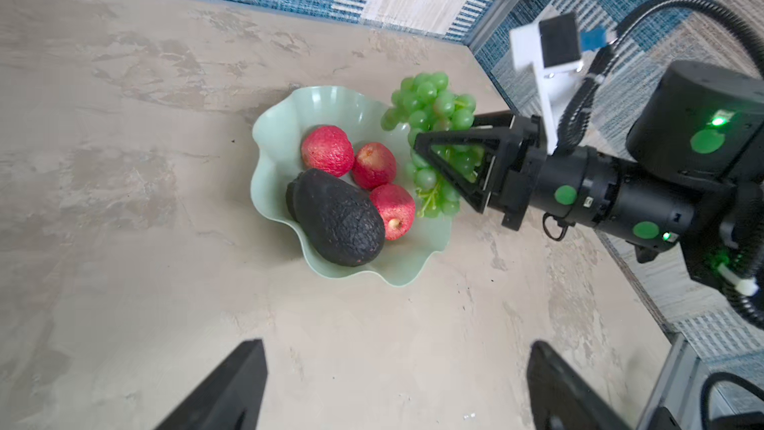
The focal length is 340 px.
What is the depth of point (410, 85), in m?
0.339
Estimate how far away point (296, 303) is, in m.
0.312
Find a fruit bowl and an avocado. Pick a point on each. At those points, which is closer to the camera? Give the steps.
Fruit bowl: pixel (327, 105), depth ≈ 40.3 cm
Avocado: pixel (337, 216), depth ≈ 27.4 cm
Depths: 27.4 < 40.3
Closer: avocado
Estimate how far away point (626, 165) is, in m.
0.255
